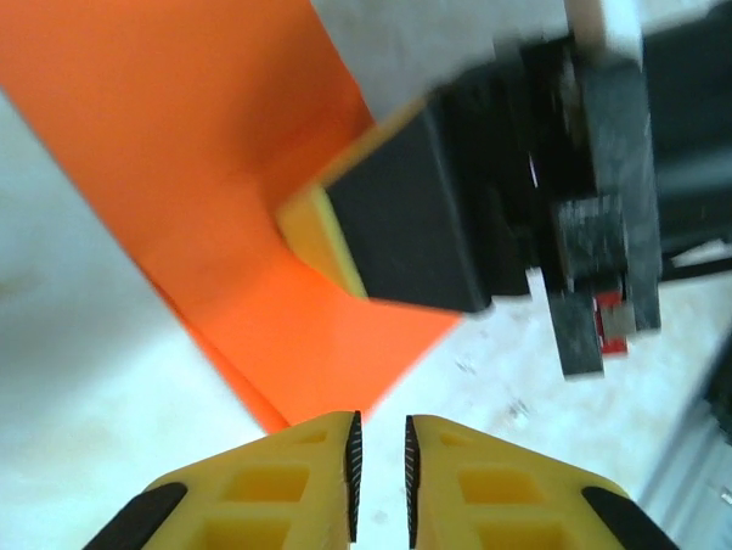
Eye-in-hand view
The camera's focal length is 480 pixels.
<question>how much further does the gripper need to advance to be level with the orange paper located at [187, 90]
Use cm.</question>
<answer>8.8</answer>
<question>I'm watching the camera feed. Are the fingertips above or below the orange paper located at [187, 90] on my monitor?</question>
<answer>below</answer>
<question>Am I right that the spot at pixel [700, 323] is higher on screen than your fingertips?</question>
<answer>yes</answer>
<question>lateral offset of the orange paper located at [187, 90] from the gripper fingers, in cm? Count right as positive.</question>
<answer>-6.2</answer>
